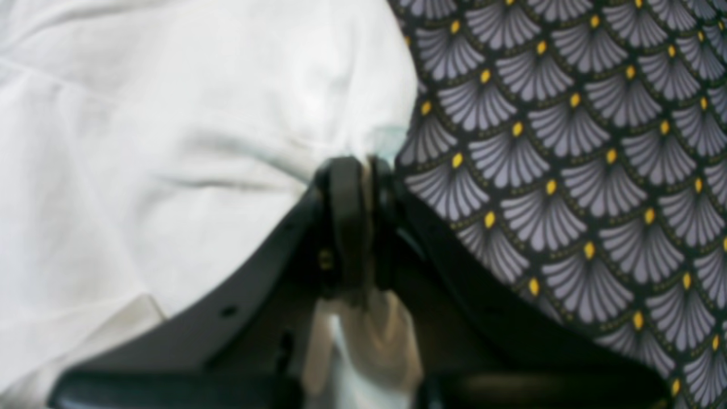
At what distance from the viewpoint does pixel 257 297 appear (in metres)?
0.062

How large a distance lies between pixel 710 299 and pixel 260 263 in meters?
0.159

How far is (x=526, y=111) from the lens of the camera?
4.77 inches

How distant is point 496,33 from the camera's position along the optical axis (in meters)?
0.126

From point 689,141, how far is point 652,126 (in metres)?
0.016

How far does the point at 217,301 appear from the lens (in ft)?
0.203

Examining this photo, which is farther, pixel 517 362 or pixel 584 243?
pixel 584 243

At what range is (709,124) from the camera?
12.4 cm

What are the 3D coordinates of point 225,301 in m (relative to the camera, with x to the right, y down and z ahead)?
(-0.028, 0.019, 0.061)

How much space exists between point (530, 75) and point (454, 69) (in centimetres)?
3.1

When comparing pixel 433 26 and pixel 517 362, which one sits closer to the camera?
pixel 517 362

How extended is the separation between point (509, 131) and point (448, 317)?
8.5cm

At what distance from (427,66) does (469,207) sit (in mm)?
58

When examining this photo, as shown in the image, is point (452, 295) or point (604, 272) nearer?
point (452, 295)

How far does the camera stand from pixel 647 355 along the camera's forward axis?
109 millimetres

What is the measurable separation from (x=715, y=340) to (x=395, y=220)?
130 millimetres

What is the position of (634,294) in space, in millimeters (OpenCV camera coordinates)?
(98, 33, 112)

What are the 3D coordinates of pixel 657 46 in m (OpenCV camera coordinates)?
(0.123, -0.066, 0.128)

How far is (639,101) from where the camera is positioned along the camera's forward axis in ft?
0.406

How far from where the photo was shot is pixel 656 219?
117mm

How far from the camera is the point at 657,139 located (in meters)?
0.122
